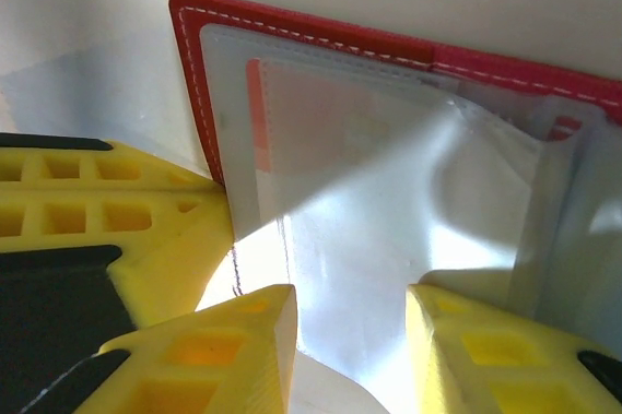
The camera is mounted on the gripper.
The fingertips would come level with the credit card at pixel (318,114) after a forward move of 0.009 m.
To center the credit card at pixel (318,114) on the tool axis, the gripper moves 0.007 m left and 0.041 m up.
